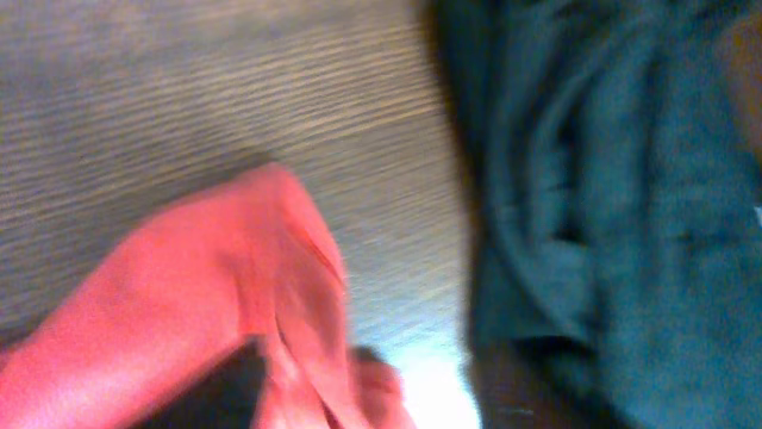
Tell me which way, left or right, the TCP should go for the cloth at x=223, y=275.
Left.

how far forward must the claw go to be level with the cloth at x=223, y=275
0.035 m.

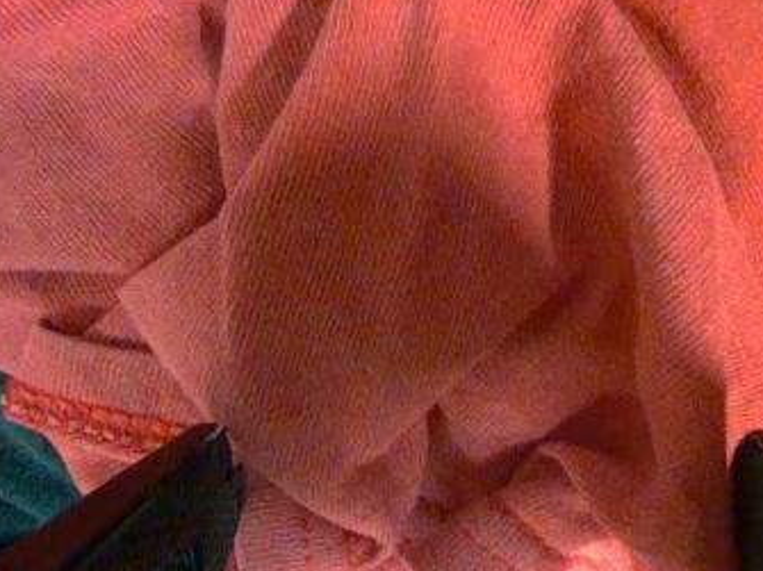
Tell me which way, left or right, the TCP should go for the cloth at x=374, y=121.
Left.

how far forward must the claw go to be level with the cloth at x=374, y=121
0.010 m.

